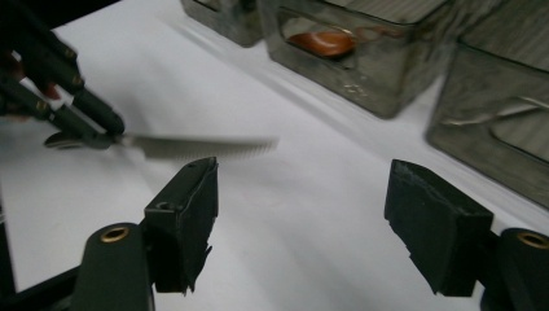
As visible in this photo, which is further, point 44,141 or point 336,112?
point 44,141

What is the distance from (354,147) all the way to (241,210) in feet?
0.30

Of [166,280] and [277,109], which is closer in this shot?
[166,280]

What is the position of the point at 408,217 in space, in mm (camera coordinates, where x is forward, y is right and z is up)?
(85, 41, -19)

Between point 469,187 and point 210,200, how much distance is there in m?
0.16

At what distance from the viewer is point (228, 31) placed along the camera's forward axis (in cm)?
32.1

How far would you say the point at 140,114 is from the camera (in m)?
0.27

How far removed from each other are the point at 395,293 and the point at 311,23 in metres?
0.20

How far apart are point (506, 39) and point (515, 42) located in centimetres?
3.3

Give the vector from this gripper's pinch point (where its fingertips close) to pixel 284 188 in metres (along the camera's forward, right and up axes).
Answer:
(0.082, -0.002, -0.016)

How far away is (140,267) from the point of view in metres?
0.05

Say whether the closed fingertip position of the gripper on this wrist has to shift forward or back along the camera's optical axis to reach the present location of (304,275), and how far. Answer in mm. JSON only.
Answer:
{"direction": "forward", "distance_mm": 45}

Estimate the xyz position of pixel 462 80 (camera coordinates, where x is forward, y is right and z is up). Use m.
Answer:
(0.150, 0.101, 0.040)

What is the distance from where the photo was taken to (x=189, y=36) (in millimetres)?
353

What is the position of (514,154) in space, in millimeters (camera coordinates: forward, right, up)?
(151, 130, 0)

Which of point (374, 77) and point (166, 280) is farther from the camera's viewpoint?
point (374, 77)

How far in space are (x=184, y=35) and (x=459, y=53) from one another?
0.32 m

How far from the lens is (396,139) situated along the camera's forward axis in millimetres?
203

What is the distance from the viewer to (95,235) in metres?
0.06

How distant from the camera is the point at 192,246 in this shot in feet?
0.24

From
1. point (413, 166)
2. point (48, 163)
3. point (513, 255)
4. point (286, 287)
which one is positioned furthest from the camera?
point (48, 163)

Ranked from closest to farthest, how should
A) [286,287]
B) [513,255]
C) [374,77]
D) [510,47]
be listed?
[513,255]
[286,287]
[374,77]
[510,47]

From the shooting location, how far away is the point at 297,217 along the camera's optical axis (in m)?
0.18

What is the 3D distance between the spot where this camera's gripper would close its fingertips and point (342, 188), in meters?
0.08

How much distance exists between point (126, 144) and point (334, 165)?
15.6cm

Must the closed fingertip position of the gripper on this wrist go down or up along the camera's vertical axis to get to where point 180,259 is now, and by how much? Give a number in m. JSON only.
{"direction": "down", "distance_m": 0.018}

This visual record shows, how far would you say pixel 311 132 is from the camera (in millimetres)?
221
